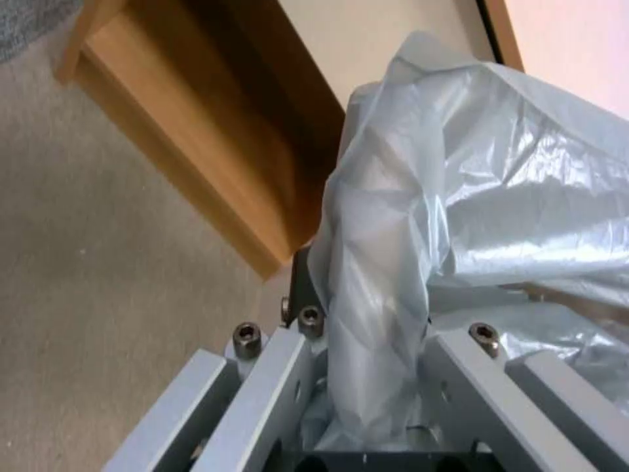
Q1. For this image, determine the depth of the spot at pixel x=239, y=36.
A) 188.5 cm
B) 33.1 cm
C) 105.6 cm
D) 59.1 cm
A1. D

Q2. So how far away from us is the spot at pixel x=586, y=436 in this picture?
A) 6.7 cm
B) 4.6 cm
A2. A

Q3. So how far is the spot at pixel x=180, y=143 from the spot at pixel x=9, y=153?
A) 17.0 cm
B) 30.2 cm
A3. A

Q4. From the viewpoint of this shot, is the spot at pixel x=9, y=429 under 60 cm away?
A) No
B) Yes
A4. B

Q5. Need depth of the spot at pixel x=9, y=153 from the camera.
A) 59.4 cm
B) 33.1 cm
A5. B

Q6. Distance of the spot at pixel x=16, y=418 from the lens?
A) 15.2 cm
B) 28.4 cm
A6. B

